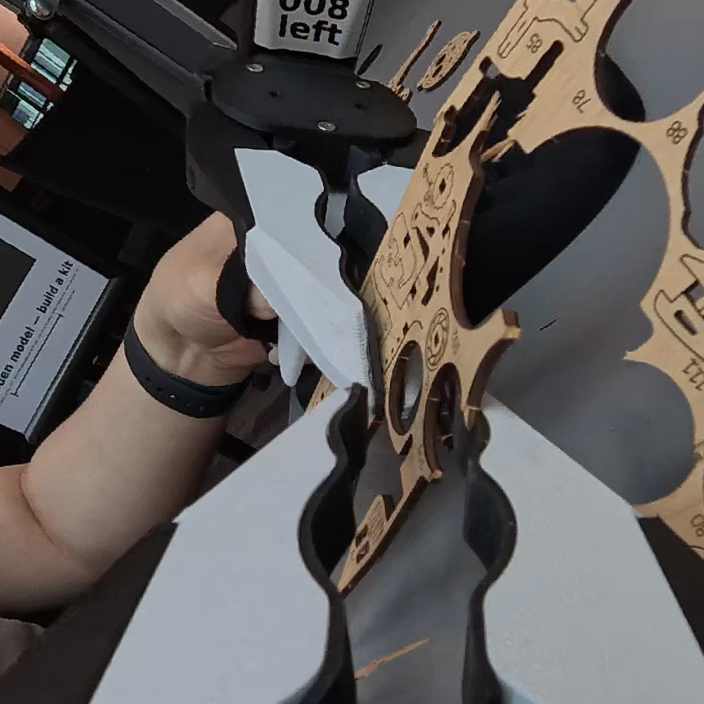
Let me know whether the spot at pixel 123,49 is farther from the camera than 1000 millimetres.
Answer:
No.
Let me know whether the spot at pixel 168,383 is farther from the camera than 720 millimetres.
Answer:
No.
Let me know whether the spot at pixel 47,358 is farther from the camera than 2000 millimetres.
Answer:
No.
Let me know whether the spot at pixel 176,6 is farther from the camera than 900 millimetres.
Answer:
No.
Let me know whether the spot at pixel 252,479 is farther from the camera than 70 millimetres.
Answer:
Yes.
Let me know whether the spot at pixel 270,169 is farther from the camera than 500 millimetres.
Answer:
No.
